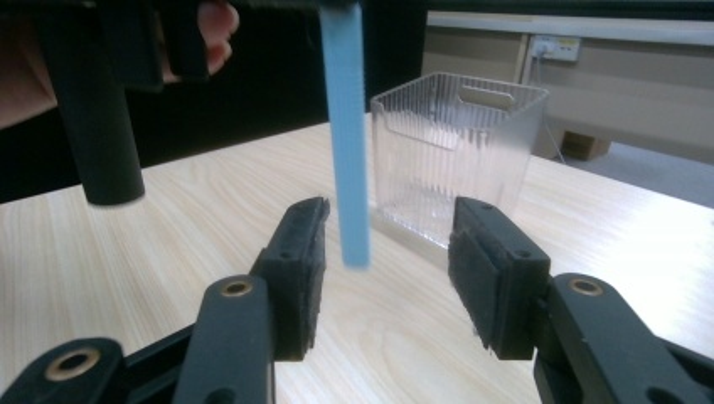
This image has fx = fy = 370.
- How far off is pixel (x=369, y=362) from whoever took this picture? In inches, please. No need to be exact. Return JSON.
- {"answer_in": 8}
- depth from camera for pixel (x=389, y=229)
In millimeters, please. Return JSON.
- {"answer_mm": 328}
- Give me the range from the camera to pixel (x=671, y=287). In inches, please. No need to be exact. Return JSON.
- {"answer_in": 10}
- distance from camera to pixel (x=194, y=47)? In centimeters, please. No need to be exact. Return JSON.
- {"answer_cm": 14}
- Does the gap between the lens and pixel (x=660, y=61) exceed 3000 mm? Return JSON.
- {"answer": false}
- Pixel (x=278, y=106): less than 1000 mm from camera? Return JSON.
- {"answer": true}
